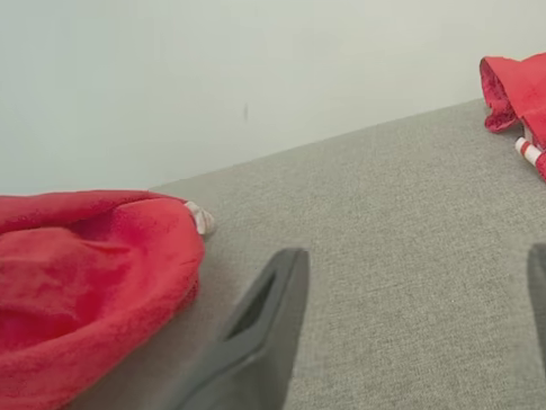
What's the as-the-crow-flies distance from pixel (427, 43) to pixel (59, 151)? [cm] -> approx. 42.9 cm
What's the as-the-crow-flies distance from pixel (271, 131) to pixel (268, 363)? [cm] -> approx. 58.4 cm
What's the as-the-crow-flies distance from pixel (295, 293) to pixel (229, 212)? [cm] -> approx. 28.7 cm
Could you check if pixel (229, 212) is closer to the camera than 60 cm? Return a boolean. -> true
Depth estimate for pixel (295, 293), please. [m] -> approx. 0.105 m
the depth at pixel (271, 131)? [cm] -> approx. 66.2 cm
